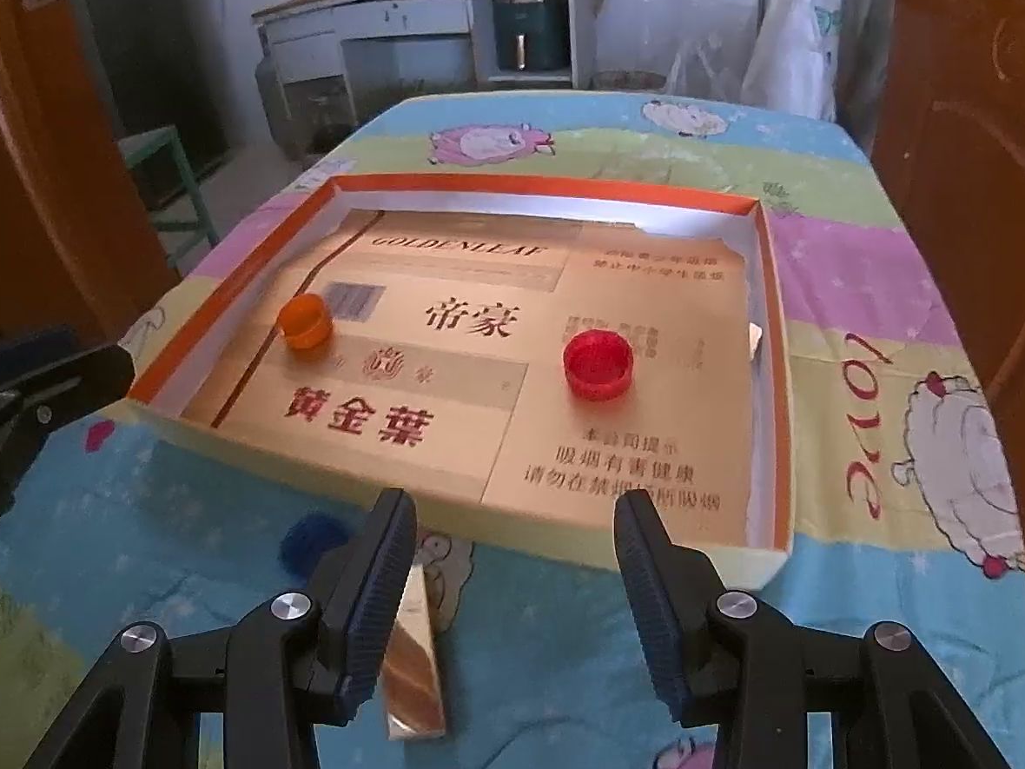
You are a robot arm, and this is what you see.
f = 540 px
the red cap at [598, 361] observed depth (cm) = 23.7
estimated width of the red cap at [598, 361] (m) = 0.031
